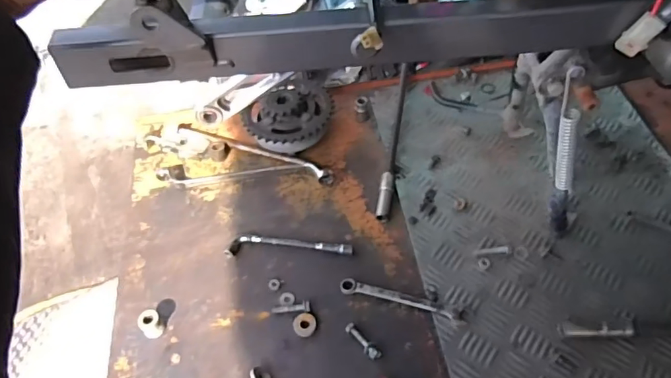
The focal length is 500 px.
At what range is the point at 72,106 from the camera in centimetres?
157.4

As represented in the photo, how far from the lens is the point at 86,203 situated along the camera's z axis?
1.314m

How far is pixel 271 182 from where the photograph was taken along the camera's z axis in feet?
2.449

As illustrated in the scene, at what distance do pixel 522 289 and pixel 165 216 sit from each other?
0.496m

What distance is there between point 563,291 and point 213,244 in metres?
0.457

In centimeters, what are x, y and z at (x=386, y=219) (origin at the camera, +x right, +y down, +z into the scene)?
(7.1, 4.2, 69.0)

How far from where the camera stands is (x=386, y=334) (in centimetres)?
59.5

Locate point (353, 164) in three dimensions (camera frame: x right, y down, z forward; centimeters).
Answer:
(2.8, -3.7, 75.7)

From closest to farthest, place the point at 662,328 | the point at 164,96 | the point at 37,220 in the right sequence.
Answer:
the point at 662,328 < the point at 37,220 < the point at 164,96

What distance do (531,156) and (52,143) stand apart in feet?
4.328

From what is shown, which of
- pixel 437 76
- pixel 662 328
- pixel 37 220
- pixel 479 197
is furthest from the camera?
pixel 37 220

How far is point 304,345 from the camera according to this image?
1.936ft

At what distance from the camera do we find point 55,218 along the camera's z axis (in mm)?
1266

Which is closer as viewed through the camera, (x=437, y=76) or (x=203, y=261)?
(x=203, y=261)

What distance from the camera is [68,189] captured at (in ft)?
4.385

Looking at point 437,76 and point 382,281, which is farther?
point 437,76

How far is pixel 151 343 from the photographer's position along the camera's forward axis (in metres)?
0.603

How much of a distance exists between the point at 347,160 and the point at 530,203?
10.62 inches

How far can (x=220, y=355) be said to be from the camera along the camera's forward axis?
1.940 feet

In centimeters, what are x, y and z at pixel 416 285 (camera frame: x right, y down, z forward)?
(10.2, 12.2, 62.8)

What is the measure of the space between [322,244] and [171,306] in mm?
208

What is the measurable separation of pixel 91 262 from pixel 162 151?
0.542 meters

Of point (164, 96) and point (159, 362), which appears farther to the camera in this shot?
point (164, 96)
